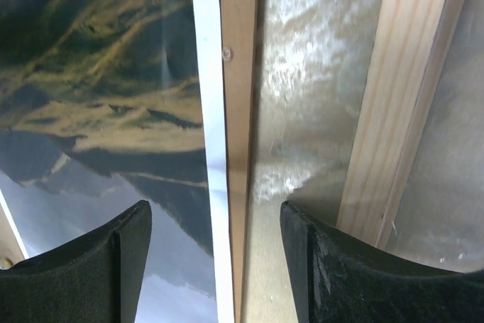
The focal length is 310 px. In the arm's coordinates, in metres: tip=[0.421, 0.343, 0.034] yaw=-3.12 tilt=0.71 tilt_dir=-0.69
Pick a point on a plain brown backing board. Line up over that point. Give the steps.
Plain brown backing board: pixel (238, 106)
Where the gripper would land: (232, 193)
Error right in the picture ≈ 0.003 m
Error up in the picture ≈ 0.047 m
Picture right, in the arm's axes = (cos(yaw), sin(yaw)) = (cos(-3.12), sin(-3.12)) = (-1.000, -0.022)
Picture up, in the arm's axes = (-sin(yaw), cos(yaw)) = (0.022, -1.000)
Move = error right · picture right + error up · picture up = 0.003 · (-1.000, -0.022) + 0.047 · (0.022, -1.000) = (-0.002, -0.047) m
New position = tip + move = (0.421, 0.343) + (-0.002, -0.047) = (0.419, 0.296) m
Length of the move = √((-0.002)² + (-0.047)²) = 0.047 m
Lined up before moving (within 0.02 m)? 0.047 ≥ 0.02, so no
